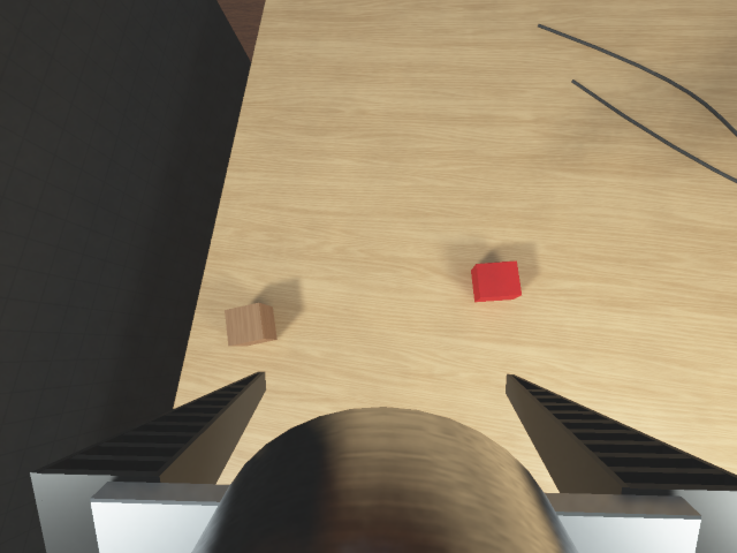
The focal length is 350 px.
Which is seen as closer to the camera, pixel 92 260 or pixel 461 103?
pixel 461 103

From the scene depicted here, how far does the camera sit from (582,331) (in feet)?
1.20

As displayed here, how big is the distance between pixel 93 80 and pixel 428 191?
1.458ft

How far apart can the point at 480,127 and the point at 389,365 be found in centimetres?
30.4

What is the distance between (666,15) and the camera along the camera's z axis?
1.396 ft

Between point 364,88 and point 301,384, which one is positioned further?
point 364,88

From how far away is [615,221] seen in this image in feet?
1.26

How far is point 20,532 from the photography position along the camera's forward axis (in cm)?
41.1

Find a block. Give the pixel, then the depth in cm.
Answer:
(495, 281), 35.3 cm

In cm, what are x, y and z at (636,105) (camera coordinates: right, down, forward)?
(31.3, -20.0, 40.7)

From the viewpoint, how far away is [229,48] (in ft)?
2.34

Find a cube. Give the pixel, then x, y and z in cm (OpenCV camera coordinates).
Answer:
[250,325], at (-12.4, 5.2, 36.7)

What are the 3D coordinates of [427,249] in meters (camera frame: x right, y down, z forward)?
(0.068, -0.031, 0.401)

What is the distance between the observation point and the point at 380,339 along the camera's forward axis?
38.7 cm

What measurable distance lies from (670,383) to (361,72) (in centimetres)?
50.0

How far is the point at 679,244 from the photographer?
0.37 m

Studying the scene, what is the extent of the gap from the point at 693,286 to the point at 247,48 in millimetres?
1660

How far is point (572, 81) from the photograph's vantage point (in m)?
0.42

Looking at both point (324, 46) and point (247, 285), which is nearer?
point (247, 285)
